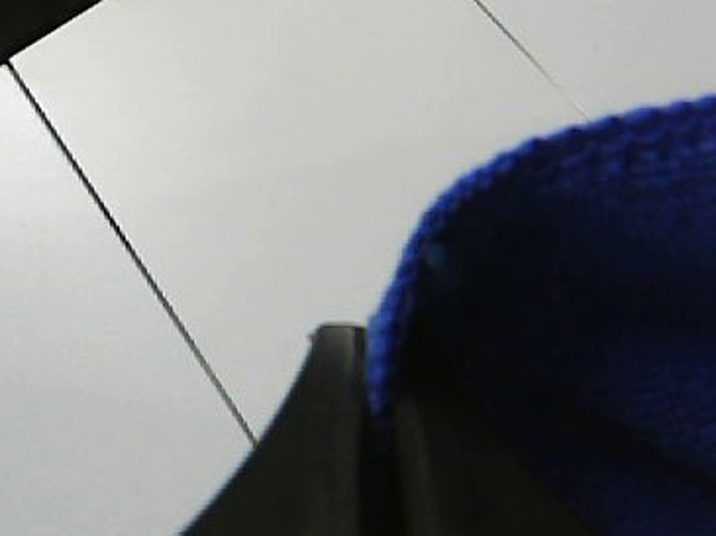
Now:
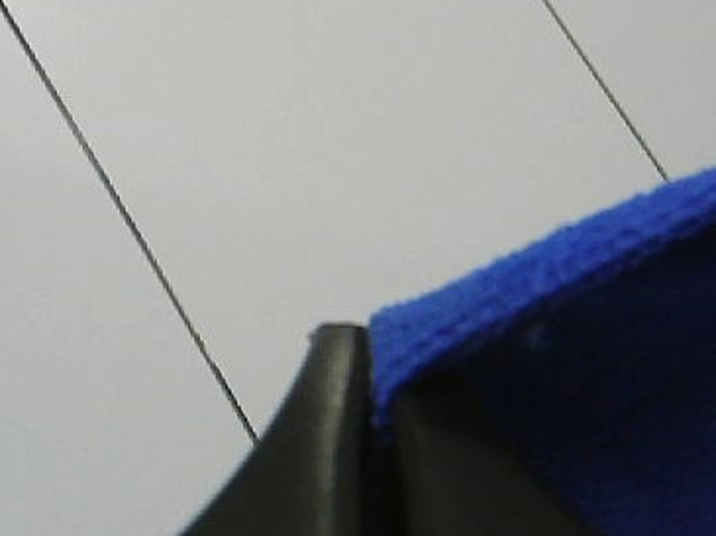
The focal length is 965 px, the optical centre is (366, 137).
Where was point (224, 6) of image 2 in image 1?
[331, 223]
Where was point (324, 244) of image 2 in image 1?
hidden
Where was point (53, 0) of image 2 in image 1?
[174, 236]
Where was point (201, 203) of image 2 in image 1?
hidden
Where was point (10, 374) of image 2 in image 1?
out of view
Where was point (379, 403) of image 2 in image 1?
on the gripper
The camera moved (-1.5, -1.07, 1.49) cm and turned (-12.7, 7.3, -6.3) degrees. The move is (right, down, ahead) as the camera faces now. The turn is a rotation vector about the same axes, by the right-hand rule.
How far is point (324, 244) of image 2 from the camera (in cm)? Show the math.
In image 1: hidden, so can't triangulate
Estimated depth ~ 74.5 cm
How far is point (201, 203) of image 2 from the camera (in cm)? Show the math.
In image 1: hidden, so can't triangulate
Estimated depth ~ 74.1 cm
